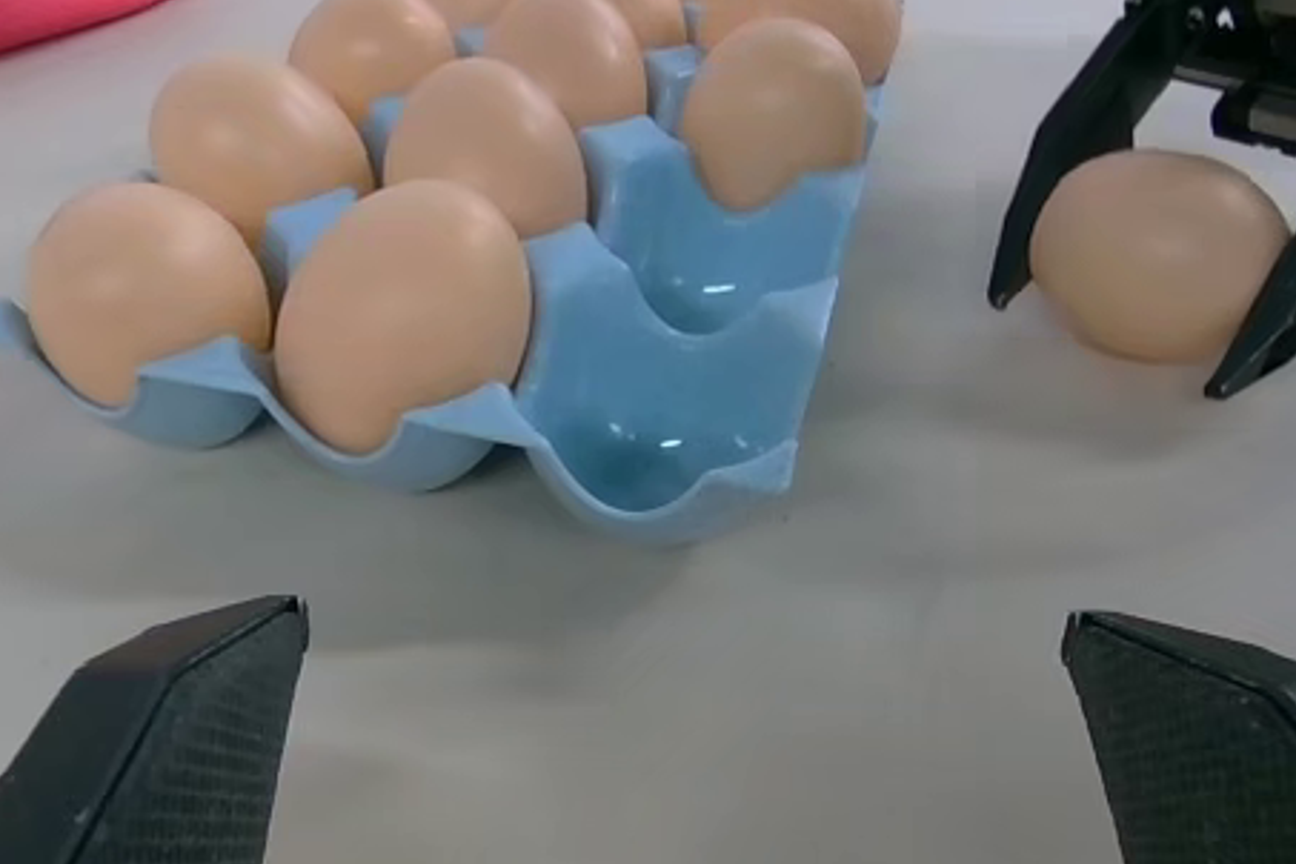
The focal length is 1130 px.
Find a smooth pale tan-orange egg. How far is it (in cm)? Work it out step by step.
Pixel: (141, 273)
Endpoints: (33, 324), (244, 243)
Size in the image = √((244 - 33)² + (324 - 243)²) = 226 px
Real size ≈ 3.5 cm
Depth = focal length · real size / size in the image = 1130 · 3.5 / 226 = 17.5 cm
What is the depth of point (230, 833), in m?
0.083
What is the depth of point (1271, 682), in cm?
7.5
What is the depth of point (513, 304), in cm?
17.7
